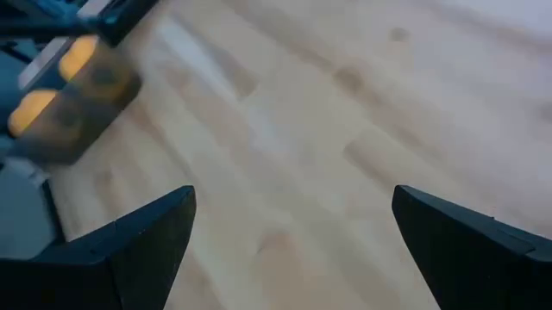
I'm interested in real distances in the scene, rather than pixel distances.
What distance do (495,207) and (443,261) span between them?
0.171m

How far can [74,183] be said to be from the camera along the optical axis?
0.403m

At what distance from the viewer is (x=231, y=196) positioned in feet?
0.970

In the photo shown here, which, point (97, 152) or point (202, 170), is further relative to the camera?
point (97, 152)

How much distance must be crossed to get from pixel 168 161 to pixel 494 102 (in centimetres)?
33.6

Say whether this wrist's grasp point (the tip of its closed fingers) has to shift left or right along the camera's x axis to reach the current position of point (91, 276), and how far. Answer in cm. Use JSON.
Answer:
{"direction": "left", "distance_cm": 4.6}

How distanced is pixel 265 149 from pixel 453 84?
0.184m

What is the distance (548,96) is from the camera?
0.216m

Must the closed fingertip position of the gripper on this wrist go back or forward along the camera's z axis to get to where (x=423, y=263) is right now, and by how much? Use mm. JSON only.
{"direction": "back", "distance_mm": 18}

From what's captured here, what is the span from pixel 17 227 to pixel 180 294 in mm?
326

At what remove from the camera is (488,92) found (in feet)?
0.765

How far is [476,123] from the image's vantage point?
0.230 meters

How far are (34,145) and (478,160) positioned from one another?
50.1 cm

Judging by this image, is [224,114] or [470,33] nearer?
[470,33]

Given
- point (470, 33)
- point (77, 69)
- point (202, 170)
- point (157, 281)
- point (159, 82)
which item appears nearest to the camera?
point (157, 281)

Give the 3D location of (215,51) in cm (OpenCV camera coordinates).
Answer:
(-7.8, -13.9, 37.6)

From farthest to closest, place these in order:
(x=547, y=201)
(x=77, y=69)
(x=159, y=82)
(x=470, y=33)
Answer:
(x=159, y=82) > (x=77, y=69) > (x=470, y=33) > (x=547, y=201)

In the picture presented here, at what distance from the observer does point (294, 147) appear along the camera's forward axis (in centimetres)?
28.6

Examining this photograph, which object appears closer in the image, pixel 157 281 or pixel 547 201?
pixel 157 281

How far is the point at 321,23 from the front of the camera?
0.323 meters

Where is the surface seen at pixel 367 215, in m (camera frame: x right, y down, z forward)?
(0.080, 0.052, 0.239)

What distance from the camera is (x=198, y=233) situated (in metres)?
0.297

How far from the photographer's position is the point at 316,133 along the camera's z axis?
28.2 cm

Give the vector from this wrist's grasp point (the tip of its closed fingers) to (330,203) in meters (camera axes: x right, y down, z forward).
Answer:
(0.041, 0.026, 0.145)

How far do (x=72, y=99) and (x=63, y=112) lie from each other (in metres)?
0.021

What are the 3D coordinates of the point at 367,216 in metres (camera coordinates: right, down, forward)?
(0.080, 0.053, 0.239)

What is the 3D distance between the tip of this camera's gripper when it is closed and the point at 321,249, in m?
0.154
